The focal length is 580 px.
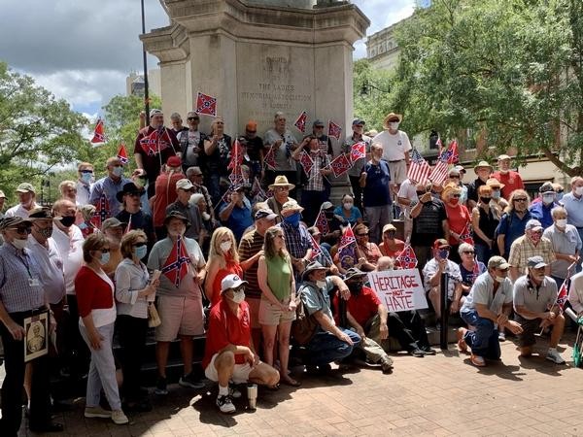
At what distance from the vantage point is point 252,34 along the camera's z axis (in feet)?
35.3

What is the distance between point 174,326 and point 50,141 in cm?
3402

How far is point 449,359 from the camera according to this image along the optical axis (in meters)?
8.26

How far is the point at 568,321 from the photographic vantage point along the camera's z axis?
10.3 meters

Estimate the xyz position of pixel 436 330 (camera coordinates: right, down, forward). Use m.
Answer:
(2.29, 1.77, 9.17)

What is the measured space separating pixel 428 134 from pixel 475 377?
22.7 metres

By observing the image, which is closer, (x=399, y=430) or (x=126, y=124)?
(x=399, y=430)

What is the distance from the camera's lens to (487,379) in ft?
24.4

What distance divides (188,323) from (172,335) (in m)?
0.23

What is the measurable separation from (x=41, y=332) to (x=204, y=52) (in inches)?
245

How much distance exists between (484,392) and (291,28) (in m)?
7.35

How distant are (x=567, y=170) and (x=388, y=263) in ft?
49.9

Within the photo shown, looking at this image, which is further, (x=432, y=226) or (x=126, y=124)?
(x=126, y=124)

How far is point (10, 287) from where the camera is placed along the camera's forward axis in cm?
523

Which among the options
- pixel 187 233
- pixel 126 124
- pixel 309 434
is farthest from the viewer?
pixel 126 124

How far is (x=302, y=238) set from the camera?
25.9 ft

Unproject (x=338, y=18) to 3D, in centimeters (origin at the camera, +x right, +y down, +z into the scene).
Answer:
(89, -379, 1103)

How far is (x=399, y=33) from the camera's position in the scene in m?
27.1

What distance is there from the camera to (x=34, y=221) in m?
5.70

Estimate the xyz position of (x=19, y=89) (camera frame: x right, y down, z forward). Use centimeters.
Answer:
(-1688, -800, 3612)

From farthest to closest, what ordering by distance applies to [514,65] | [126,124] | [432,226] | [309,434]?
[126,124], [514,65], [432,226], [309,434]

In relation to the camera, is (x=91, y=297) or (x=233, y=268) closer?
(x=91, y=297)

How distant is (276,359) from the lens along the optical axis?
743cm
